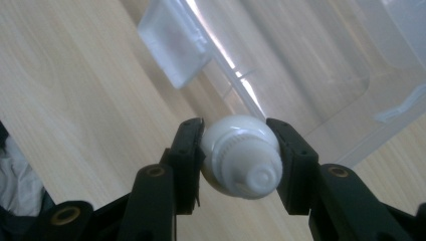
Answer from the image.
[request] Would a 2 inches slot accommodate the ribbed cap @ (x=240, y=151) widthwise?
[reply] Yes
